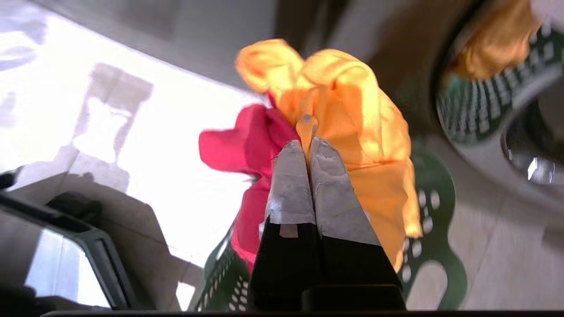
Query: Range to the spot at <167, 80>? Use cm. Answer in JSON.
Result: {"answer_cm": 67.9}
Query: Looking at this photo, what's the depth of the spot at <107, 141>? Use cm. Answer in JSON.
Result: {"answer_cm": 65.2}
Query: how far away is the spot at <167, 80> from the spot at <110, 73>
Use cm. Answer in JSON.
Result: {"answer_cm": 13.0}
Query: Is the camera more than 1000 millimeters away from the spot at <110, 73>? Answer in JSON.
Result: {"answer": false}
